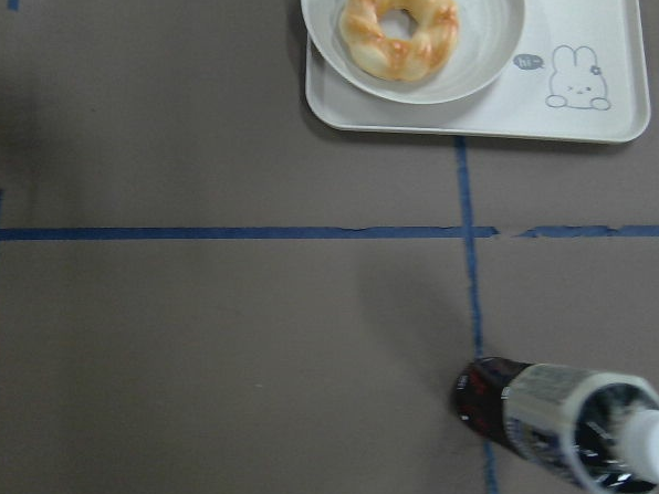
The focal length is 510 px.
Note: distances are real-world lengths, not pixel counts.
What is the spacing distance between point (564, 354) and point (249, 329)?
0.263 meters

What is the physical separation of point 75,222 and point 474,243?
338 millimetres

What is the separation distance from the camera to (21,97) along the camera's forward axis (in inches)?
17.46

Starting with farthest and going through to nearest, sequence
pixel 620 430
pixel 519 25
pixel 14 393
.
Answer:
pixel 519 25, pixel 14 393, pixel 620 430

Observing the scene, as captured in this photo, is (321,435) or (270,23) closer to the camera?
(321,435)

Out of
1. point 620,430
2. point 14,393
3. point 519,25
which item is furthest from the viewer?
point 519,25

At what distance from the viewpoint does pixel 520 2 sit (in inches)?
18.07

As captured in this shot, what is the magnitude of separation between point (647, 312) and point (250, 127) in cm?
37.8

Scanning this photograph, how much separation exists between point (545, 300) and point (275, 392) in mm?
240

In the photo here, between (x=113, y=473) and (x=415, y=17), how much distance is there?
0.455 m

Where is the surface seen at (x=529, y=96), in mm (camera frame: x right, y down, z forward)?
(182, -137, 471)

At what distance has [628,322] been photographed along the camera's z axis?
0.440 metres

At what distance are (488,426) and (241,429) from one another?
187 mm

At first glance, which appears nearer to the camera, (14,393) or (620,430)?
(620,430)

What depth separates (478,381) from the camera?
1.255 feet

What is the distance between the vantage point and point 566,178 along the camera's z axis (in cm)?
46.0

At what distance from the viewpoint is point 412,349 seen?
0.426 m

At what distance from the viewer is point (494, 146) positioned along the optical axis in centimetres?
46.2

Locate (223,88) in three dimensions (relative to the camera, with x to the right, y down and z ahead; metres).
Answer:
(-0.094, -0.140, 0.456)

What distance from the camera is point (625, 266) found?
44.9cm

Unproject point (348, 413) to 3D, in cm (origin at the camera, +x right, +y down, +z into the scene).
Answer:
(1.6, 13.4, 41.4)

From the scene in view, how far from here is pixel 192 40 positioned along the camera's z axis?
0.463 meters

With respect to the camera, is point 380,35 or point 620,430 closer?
point 620,430
